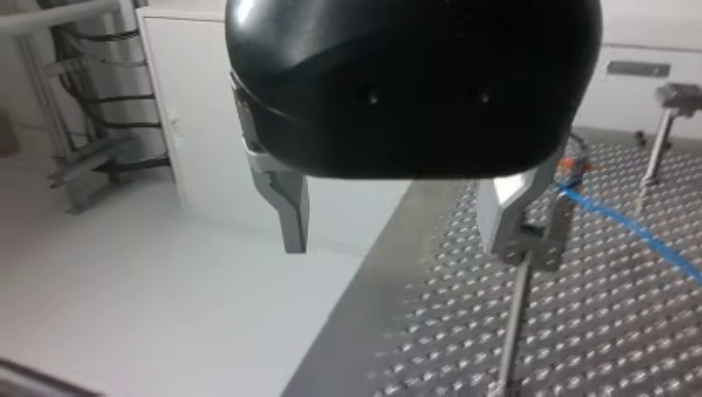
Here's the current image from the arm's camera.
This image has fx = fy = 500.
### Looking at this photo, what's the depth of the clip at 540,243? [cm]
Somewhere near 25.6 cm.

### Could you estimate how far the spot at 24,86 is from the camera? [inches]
Roughly 83.1 in from the viewpoint.

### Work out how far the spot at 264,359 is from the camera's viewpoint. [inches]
49.2 in, roughly.

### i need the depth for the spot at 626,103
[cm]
Estimated at 108.9 cm.

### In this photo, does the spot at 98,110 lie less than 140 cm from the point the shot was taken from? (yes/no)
no

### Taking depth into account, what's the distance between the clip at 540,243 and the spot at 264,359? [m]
Straight line: 1.100 m.

